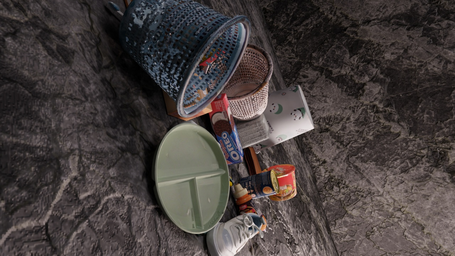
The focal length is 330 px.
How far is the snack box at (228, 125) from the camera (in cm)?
95.5
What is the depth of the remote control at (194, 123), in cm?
78.8
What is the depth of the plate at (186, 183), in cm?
68.5
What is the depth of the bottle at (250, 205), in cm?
95.3
